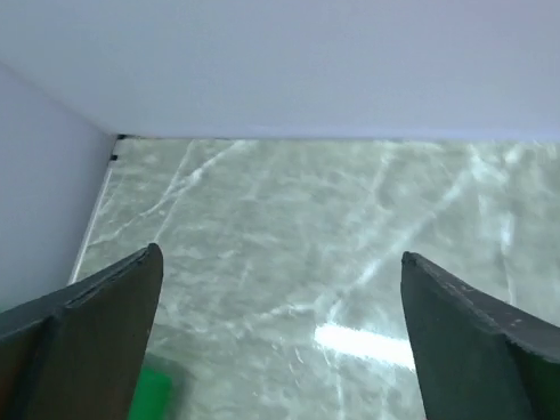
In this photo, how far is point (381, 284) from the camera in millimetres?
350

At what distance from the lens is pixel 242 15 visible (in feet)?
0.97

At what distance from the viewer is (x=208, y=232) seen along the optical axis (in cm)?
45.3

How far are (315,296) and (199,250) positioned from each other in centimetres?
13.8

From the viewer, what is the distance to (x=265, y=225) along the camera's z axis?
0.42 meters

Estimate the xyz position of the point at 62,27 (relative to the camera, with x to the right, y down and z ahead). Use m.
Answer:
(-0.181, -0.151, 0.374)

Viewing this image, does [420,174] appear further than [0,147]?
No

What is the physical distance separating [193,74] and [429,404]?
34.0 cm

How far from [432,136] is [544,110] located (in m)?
0.09

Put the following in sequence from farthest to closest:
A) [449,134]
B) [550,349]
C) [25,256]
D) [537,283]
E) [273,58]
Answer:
[25,256] > [449,134] > [273,58] > [537,283] > [550,349]

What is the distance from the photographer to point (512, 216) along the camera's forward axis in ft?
1.05

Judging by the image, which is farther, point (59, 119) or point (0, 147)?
point (59, 119)

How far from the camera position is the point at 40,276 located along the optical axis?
1.792 ft

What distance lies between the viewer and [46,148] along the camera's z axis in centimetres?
54.0

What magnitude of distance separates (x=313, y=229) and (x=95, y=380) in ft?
0.98

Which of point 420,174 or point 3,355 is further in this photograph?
point 420,174

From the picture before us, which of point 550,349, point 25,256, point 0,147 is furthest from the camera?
point 25,256

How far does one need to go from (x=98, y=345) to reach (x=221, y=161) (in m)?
0.38

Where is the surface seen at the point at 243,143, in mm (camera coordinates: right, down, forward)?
(-38, -70, 469)

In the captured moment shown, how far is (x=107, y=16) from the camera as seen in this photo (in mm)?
339

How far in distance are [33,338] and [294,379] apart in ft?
1.00

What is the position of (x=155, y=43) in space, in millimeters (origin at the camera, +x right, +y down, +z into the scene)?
(-99, -133, 359)

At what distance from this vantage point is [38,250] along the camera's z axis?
0.54m
